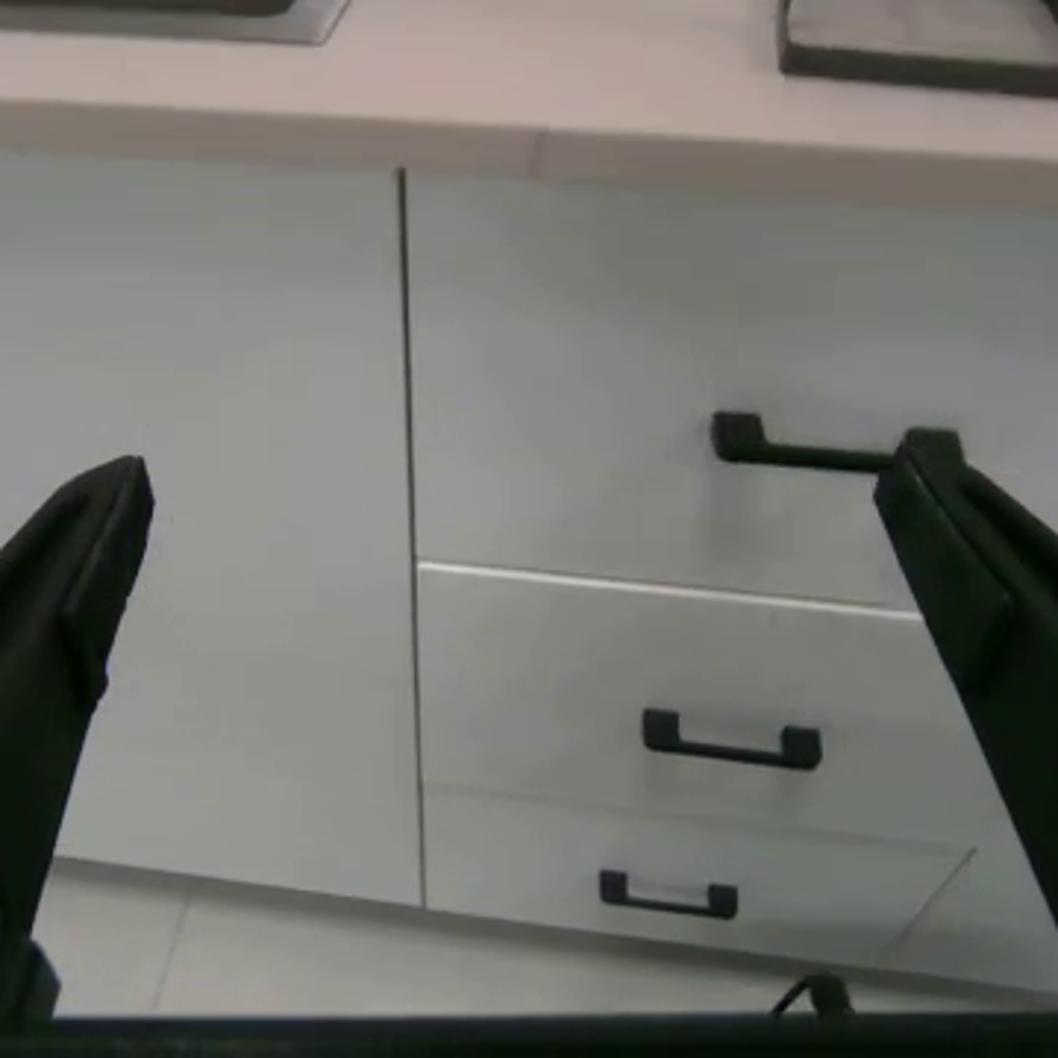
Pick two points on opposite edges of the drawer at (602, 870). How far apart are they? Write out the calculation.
True size ≈ 36.4 cm
Opposite edges: (428, 850), (921, 909)
Apparent size = sqrt((921 - 428)^2 + (909 - 850)^2) = 497 px
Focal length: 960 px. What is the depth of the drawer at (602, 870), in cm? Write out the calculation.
Depth = focal length * true size / apparent size = 960 * 36.4 / 497 = 70.3 cm
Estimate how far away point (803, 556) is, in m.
0.484
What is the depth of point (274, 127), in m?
0.365
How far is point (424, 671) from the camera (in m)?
0.578
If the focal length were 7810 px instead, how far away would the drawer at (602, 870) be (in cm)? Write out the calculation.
Depth = focal length * true size / apparent size = 7810 * 36.4 / 497 = 572.0 cm
